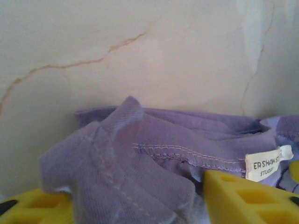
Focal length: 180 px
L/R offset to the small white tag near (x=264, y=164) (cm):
7 to the right
